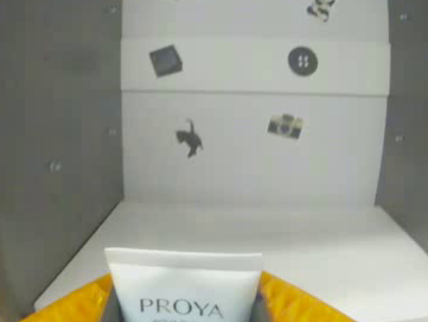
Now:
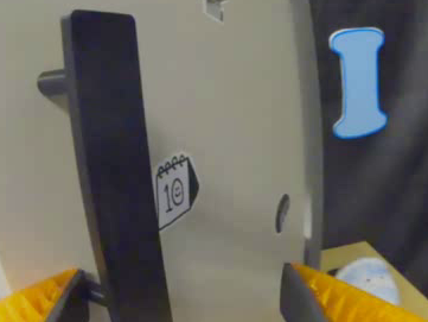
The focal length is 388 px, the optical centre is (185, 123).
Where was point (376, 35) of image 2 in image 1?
out of view
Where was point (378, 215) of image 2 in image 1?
out of view
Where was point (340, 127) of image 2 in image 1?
out of view
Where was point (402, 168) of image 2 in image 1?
out of view
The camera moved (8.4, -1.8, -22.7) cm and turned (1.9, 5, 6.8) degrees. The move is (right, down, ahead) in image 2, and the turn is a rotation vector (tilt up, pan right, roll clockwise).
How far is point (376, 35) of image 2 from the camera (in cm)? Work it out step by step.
In image 1: out of view, so can't triangulate
Depth ~ 86.1 cm
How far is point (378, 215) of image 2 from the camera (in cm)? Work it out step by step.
In image 1: out of view, so can't triangulate
Depth ~ 95.4 cm
